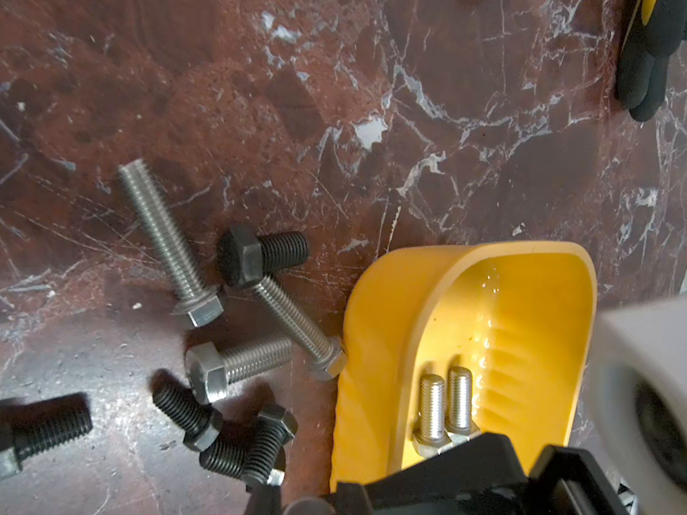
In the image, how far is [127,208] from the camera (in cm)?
14.9

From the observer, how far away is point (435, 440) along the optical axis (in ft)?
0.869

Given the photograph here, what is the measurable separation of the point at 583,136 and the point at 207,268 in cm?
32.2

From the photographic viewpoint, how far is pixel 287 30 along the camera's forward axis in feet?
0.585

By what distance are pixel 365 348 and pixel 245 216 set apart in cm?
8.4

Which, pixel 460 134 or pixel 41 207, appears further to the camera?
pixel 460 134

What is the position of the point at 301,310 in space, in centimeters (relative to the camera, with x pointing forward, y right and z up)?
(19.3, -2.2, -2.6)

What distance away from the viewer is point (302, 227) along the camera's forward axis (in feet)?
0.652

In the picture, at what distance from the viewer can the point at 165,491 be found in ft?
0.574

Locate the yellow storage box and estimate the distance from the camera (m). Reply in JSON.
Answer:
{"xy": [506, 301], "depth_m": 0.291}

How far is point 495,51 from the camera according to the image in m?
0.262

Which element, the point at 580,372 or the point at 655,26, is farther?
the point at 655,26

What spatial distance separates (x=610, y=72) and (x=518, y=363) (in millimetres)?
239

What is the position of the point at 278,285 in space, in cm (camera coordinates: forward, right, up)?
(18.4, -3.2, -1.3)

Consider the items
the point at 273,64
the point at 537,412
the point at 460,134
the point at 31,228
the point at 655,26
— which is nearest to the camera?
the point at 31,228

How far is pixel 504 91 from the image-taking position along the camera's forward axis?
0.273 meters

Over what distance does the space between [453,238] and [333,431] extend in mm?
141

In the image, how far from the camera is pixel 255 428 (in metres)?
0.187
